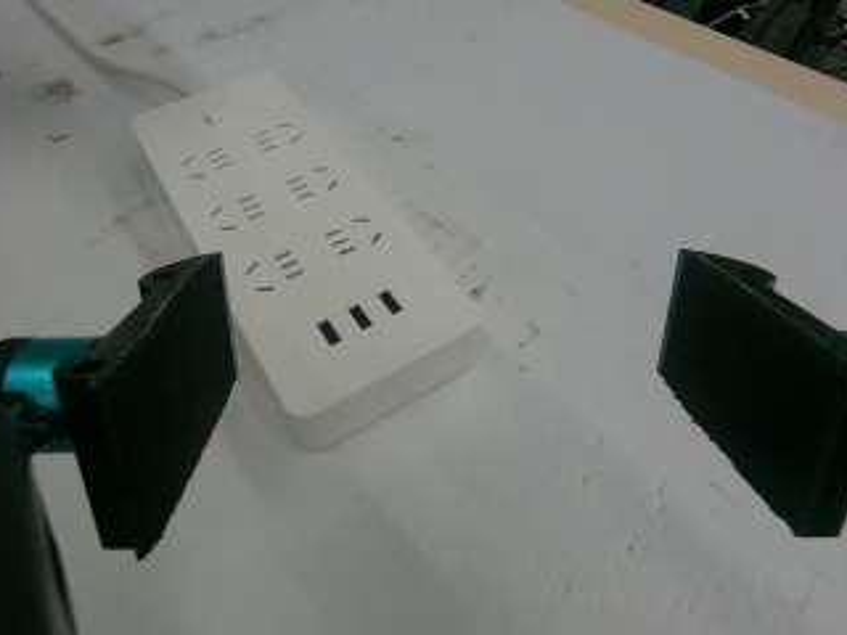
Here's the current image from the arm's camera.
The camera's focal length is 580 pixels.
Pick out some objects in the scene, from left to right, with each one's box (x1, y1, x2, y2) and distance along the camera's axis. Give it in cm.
white power cable: [29, 0, 191, 98], 38.4 cm
white power strip: [135, 77, 479, 450], 22.6 cm

